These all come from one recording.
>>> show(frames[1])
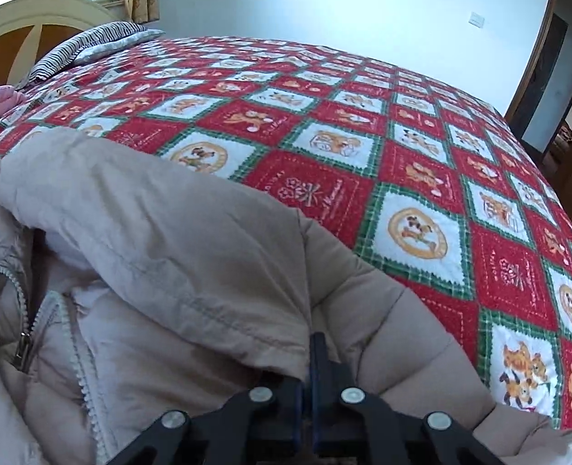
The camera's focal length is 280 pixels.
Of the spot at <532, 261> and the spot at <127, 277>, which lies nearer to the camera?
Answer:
spot at <127, 277>
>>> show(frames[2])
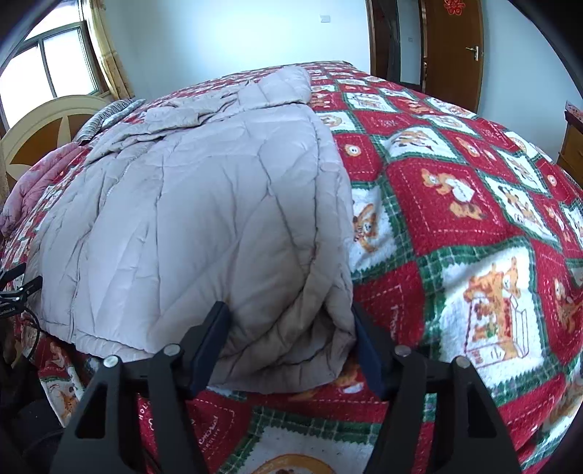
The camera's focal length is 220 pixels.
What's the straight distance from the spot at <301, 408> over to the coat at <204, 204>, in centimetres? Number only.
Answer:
14.1
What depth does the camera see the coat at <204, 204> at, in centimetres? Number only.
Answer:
14.4
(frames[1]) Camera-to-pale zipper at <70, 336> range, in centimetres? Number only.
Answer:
9.6
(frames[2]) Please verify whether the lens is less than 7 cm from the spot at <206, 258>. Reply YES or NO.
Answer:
NO
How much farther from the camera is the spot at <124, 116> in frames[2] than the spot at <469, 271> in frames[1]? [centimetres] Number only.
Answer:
90.7
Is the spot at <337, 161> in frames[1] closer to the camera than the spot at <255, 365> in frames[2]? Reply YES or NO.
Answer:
NO
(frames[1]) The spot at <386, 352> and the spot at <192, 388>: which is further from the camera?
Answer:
spot at <386, 352>
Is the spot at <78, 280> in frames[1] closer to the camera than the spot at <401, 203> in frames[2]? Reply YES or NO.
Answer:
YES
